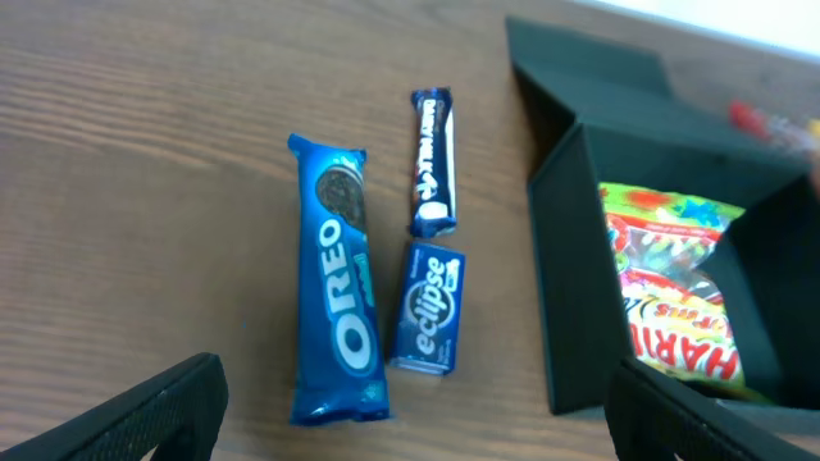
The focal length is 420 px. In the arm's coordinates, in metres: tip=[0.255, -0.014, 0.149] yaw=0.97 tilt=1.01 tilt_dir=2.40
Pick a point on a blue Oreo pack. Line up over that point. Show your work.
Blue Oreo pack: at (340, 375)
Where the gripper would land: (345, 437)
Error right in the image ≈ -0.009 m
Error up in the image ≈ 0.025 m
Image right, in the arm's axes = (cos(yaw), sin(yaw)) = (cos(0.97), sin(0.97)) = (0.565, 0.825)
Image up, in the arm's axes = (-sin(yaw), cos(yaw)) = (-0.825, 0.565)
Move = error right × image right + error up × image up = -0.009 × (0.565, 0.825) + 0.025 × (-0.825, 0.565) = (-0.026, 0.007) m
New position = tip + move = (0.255, -0.014) + (-0.026, 0.007) = (0.229, -0.007) m
Distance to move = √((-0.026)² + 0.007²) = 0.027 m
Lined up to begin with (within 0.02 m)? 0.027 ≥ 0.02, so no
